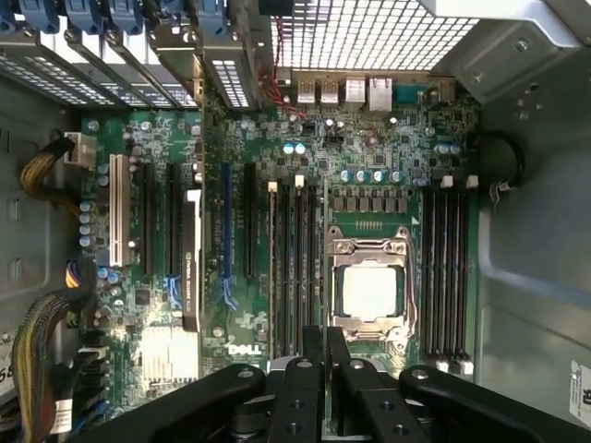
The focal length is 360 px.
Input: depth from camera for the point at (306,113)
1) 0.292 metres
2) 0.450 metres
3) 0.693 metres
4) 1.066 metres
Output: 1) 0.292 metres
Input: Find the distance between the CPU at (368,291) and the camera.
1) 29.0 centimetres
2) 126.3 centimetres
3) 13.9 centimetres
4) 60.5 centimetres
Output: 1) 29.0 centimetres
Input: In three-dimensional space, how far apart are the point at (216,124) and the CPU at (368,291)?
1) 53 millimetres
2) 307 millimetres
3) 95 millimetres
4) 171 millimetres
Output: 4) 171 millimetres
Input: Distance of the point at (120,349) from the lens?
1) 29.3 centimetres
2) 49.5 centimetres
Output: 1) 29.3 centimetres
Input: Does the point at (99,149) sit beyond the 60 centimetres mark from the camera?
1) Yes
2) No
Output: 2) No
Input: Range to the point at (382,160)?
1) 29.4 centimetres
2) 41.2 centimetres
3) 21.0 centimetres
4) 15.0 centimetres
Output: 1) 29.4 centimetres
